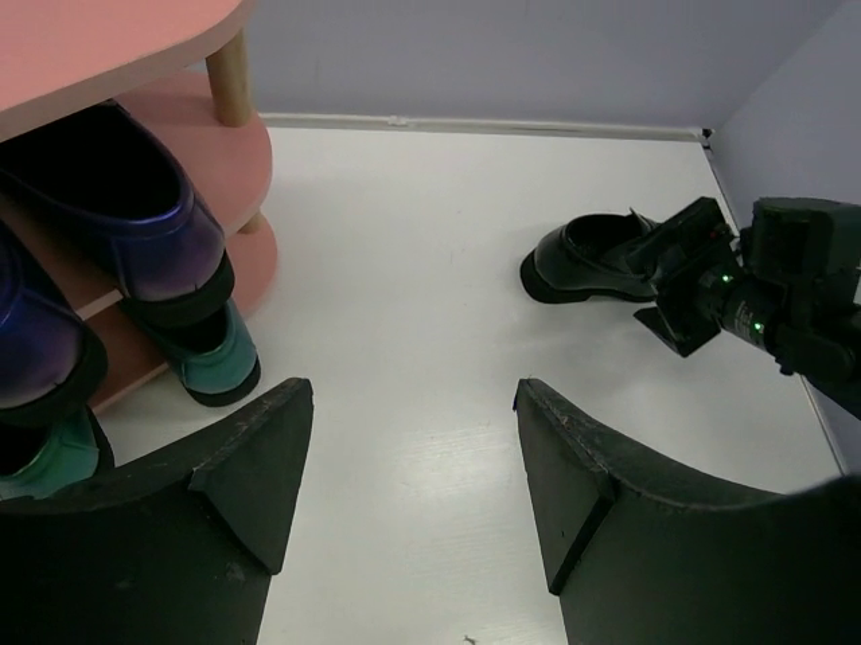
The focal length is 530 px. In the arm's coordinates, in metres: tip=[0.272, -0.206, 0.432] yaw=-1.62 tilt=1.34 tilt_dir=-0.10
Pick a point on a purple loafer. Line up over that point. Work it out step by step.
Purple loafer: pixel (51, 355)
Going straight down, the gripper lands at: (328, 524)
Error right in the image ≈ -0.170 m
Error up in the image ≈ 0.063 m
Image right, in the arm's axes = (cos(yaw), sin(yaw)) = (cos(-1.62), sin(-1.62)) = (-0.049, -0.999)
Image up, in the arm's axes = (-sin(yaw), cos(yaw)) = (0.999, -0.049)
Move = error right · image right + error up · image up = -0.170 · (-0.049, -0.999) + 0.063 · (0.999, -0.049) = (0.071, 0.167) m
Goal = tip + move = (0.272, -0.206) + (0.071, 0.167) = (0.343, -0.039) m
Distance to move = √(0.071² + 0.167²) = 0.181 m
Already lined up (within 0.02 m)? 0.181 ≥ 0.02, so no
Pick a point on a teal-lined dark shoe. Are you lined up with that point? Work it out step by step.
Teal-lined dark shoe: pixel (210, 355)
Going straight down, the gripper lands at: (328, 524)
Error right in the image ≈ -0.113 m
Error up in the image ≈ 0.119 m
Image right, in the arm's axes = (cos(yaw), sin(yaw)) = (cos(-1.62), sin(-1.62)) = (-0.049, -0.999)
Image up, in the arm's axes = (-sin(yaw), cos(yaw)) = (0.999, -0.049)
Move = error right · image right + error up · image up = -0.113 · (-0.049, -0.999) + 0.119 · (0.999, -0.049) = (0.124, 0.107) m
Goal = tip + move = (0.272, -0.206) + (0.124, 0.107) = (0.396, -0.099) m
Distance to move = √(0.124² + 0.107²) = 0.164 m
Lined up (within 0.02 m)? 0.164 ≥ 0.02, so no
